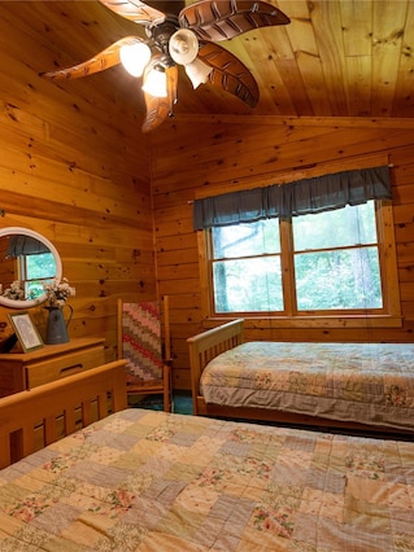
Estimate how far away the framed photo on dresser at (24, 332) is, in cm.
221.9
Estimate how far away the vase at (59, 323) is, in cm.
241.0
